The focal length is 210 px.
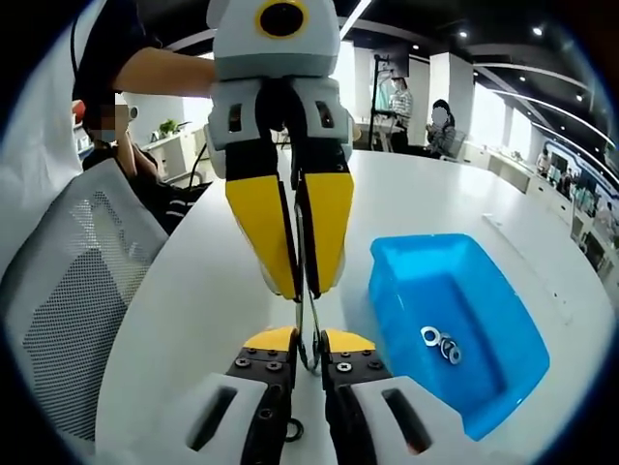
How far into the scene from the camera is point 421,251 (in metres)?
0.170

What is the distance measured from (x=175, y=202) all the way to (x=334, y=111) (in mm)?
808

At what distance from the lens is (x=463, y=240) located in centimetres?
16.8

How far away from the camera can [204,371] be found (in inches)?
4.49

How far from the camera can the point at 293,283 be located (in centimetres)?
6.9

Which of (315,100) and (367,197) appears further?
(367,197)

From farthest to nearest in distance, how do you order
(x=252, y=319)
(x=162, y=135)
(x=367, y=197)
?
(x=162, y=135)
(x=367, y=197)
(x=252, y=319)

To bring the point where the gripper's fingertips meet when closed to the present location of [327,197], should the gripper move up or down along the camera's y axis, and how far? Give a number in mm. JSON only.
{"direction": "up", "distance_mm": 77}

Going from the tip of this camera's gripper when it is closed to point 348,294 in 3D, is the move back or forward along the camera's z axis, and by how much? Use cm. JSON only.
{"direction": "forward", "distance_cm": 5.7}

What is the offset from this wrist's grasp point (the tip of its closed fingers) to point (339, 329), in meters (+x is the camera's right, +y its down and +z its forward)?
(0.020, 0.013, 0.026)

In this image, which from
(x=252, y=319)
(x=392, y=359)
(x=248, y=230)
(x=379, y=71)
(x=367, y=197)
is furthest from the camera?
(x=379, y=71)

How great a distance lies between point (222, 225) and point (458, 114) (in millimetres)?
4438

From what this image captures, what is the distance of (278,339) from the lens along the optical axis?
0.090 metres

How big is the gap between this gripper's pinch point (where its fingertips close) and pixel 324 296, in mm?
55

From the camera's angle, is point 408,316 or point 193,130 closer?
point 408,316

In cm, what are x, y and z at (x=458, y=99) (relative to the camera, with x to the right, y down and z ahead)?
(280.9, -260.4, 240.9)

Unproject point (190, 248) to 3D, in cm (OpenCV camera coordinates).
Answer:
(-15.6, 1.5, 23.2)

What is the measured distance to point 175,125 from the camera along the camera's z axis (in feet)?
8.499

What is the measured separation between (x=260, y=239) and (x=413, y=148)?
7.955ft

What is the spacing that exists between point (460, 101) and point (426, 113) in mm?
864

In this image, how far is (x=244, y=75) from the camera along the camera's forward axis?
91mm

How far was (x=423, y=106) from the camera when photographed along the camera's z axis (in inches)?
120.00

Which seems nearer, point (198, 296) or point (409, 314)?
point (409, 314)

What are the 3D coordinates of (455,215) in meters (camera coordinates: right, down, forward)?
(0.267, -0.040, 0.307)

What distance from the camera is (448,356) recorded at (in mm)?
115

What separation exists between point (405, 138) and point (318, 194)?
2.540 m

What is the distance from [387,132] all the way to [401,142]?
304mm
